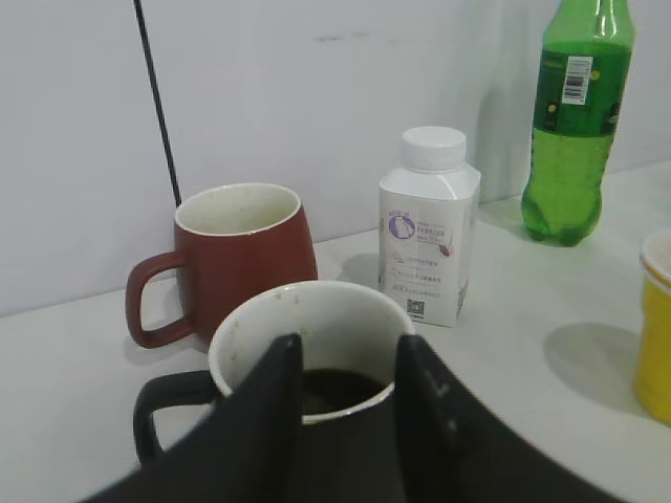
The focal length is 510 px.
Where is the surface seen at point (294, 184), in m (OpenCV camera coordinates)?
(-0.035, -0.040, 0.427)

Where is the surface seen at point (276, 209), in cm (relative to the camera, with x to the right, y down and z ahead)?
(-4.1, -1.6, 34.8)

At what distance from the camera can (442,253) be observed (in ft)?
1.033

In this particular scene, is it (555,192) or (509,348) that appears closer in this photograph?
(509,348)

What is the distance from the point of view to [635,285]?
37.1cm

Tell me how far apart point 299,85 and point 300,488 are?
0.297 metres

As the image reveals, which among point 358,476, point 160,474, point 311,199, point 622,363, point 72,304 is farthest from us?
point 311,199

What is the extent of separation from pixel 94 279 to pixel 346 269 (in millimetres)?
189

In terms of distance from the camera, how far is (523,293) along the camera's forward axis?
0.366m

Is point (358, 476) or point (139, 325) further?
point (139, 325)

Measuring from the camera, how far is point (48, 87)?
1.082 feet

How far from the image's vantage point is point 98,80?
0.339 m

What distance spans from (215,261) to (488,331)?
0.578 ft

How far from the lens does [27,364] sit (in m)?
0.324

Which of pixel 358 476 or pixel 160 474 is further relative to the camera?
pixel 358 476

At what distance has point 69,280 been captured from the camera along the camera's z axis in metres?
0.381

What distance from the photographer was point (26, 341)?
1.135 feet

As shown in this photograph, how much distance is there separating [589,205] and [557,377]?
176 mm

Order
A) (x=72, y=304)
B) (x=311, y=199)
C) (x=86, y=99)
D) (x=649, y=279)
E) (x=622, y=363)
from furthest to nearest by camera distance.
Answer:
(x=311, y=199), (x=72, y=304), (x=86, y=99), (x=622, y=363), (x=649, y=279)

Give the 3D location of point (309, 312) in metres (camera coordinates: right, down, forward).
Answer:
(-0.012, 0.037, 0.239)

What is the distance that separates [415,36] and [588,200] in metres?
0.191

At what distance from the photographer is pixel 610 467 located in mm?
239

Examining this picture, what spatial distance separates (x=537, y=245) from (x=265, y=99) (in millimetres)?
248
